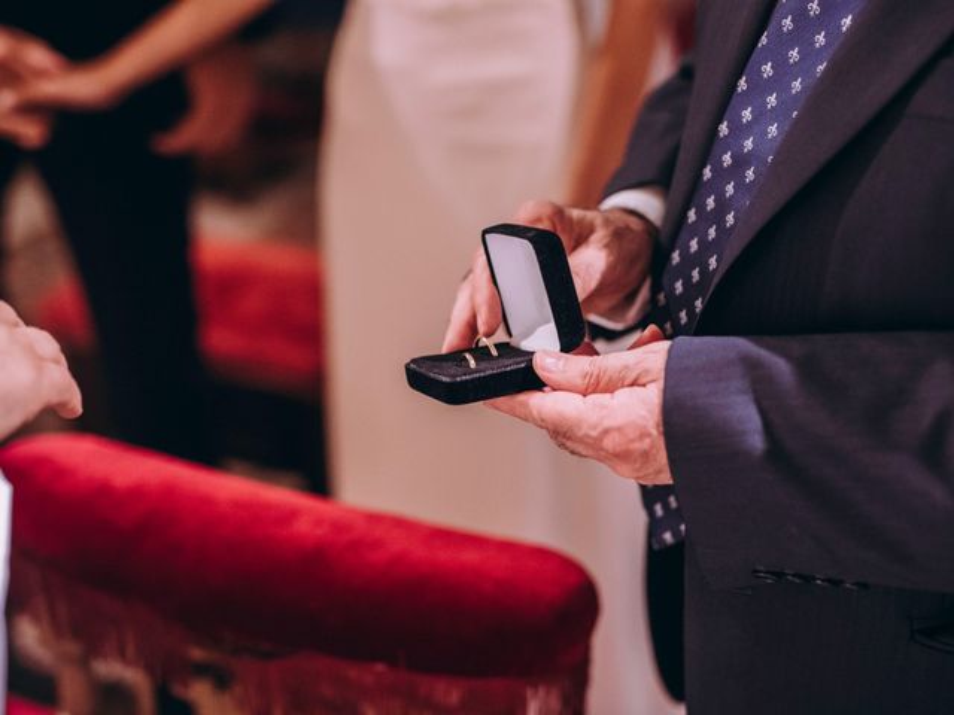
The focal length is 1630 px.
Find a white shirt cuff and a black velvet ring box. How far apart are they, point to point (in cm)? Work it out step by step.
White shirt cuff: at (652, 213), depth ≈ 99.1 cm
Black velvet ring box: at (523, 321), depth ≈ 89.3 cm
Difference in the image plane ≈ 10.5 cm
Depth difference = 99.1 - 89.3 = 9.8 cm
Distance = √(difference in the image plane² + depth difference²) = √(10.5² + 9.8²) = 14.4 cm
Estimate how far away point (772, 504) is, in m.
0.81
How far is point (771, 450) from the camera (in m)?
0.81
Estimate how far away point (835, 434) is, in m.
0.80
